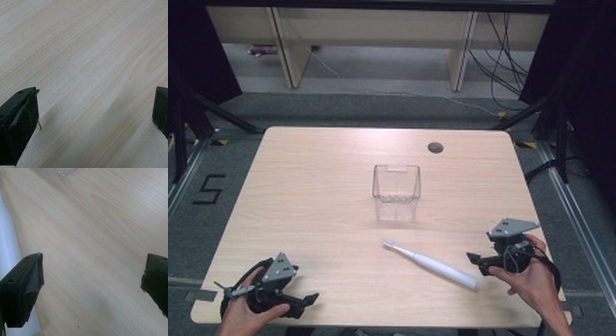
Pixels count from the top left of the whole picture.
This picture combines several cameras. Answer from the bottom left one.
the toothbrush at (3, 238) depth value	15.4 centimeters
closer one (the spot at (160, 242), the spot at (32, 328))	the spot at (32, 328)
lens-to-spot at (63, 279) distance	16.0 centimeters
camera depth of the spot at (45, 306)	14.8 centimeters
